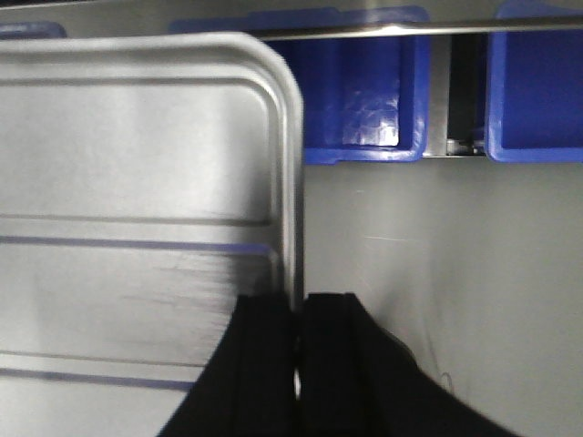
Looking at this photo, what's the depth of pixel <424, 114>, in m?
0.687 metres
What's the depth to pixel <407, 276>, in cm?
92.7 centimetres
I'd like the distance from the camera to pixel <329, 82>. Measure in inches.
31.0 inches
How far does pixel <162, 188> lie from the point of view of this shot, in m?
0.123 metres
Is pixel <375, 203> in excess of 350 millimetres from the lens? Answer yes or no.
Yes
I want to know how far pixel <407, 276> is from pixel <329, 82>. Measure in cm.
42.5 centimetres
